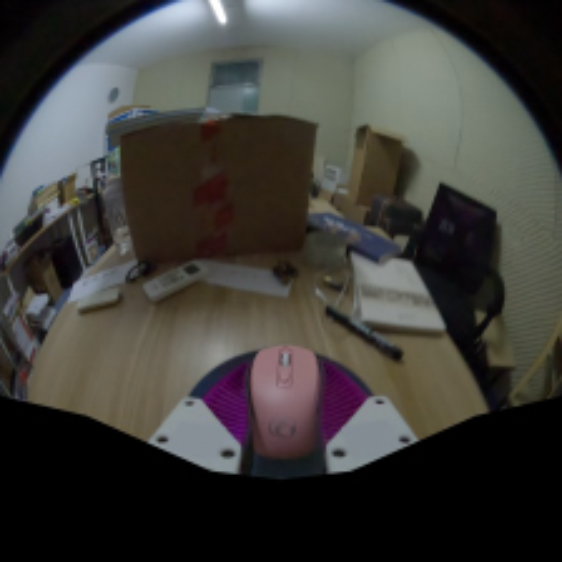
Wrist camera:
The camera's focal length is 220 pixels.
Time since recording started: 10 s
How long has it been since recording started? 10 seconds
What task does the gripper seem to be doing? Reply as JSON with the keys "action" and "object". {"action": "holding", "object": "computer mouse"}
camera to the wooden table at (x=176, y=352) distance pls
(Unit: inches) Answer in JSON. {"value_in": 10.8}
From where this photo was taken, how far away is the surface at (x=400, y=217)? (Unit: inches) Answer in JSON. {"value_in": 60.9}
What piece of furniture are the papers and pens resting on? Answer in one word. Desk
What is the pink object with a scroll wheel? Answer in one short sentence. It is a computer mouse.
What depth would a depth sensor at the camera report for the large cardboard box at (x=219, y=184)? (Unit: inches) Answer in JSON. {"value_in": 15.7}
